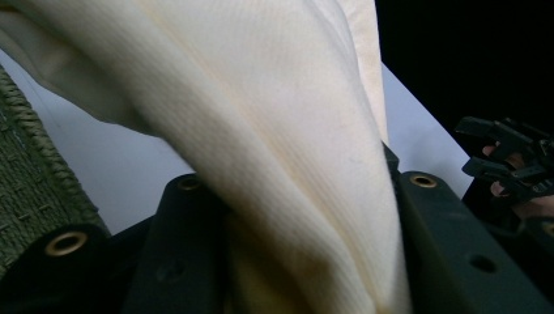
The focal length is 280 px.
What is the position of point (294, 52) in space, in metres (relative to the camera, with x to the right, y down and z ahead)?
(0.005, -0.026, 0.070)

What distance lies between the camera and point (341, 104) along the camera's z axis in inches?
2.78

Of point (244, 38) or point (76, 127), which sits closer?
point (244, 38)

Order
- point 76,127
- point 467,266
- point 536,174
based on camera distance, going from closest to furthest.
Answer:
point 467,266, point 76,127, point 536,174

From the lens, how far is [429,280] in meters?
0.058

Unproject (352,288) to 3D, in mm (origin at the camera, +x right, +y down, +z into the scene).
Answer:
(16, 28, 59)

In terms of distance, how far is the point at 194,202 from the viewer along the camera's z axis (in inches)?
3.01

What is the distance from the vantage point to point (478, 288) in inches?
1.88

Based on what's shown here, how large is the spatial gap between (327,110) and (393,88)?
50.3cm

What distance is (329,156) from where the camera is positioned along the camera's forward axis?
65mm

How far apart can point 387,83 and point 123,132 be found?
441 millimetres

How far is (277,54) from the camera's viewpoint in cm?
6.8

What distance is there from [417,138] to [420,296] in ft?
1.520

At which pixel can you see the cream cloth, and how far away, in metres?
(275, 149), 0.061 metres

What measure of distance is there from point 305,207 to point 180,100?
1.33 inches

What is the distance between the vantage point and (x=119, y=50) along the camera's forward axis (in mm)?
56

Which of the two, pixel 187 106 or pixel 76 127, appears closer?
pixel 187 106

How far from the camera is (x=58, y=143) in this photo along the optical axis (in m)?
0.233
